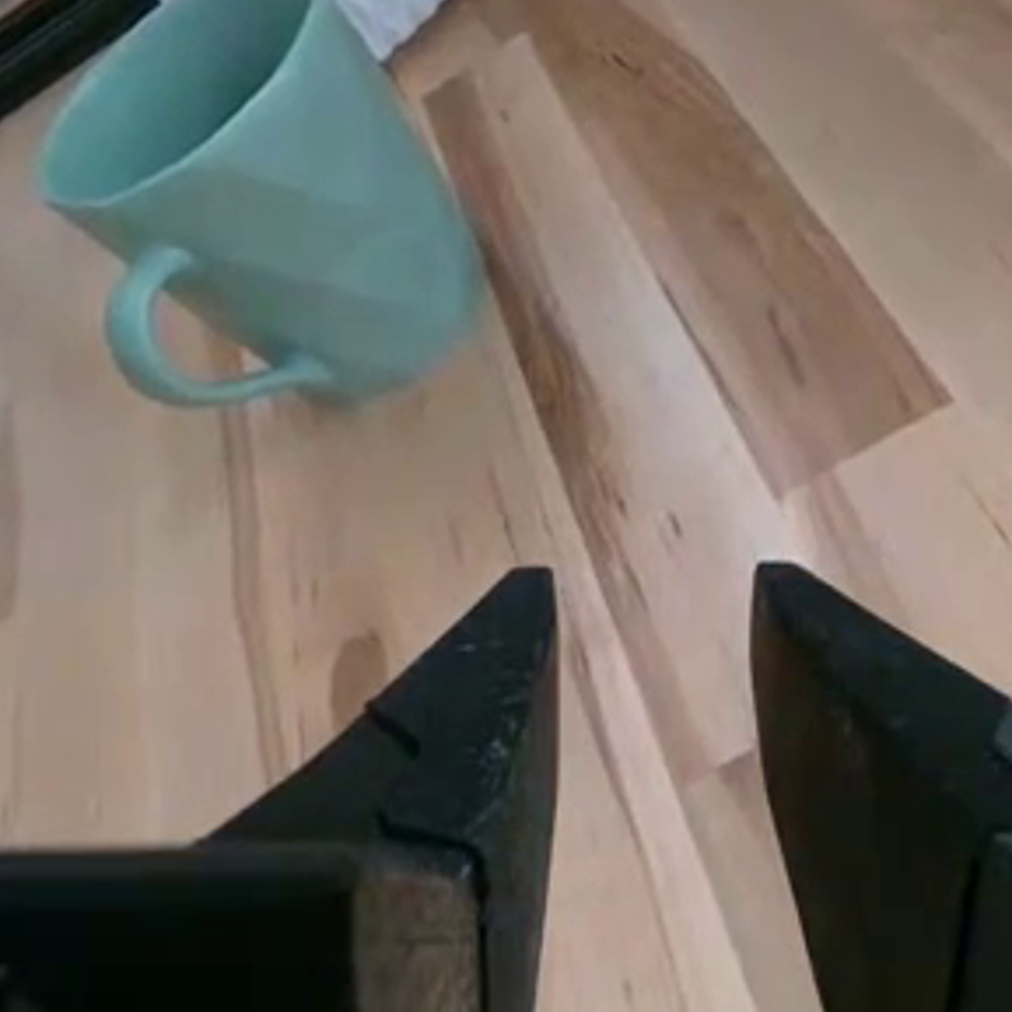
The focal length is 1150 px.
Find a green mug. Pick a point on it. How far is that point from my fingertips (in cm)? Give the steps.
Where the fingertips would meet: pixel (665, 618), depth ≈ 10.9 cm
Green mug: pixel (239, 169), depth ≈ 26.4 cm
Ahead = object depth - fingertip depth = 26.4 - 10.9 = 15.5 cm
Right of the fingertips ≈ -8.3 cm
Down from the fingertips ≈ -7.7 cm
Distance = sqrt(ahead^2 + right^2 + down^2) = sqrt(15.5^2 + (-8.3)^2 + (-7.7)^2) = 19.2 cm
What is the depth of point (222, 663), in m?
0.303
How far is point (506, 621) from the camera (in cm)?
9.2
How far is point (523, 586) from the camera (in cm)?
9.8
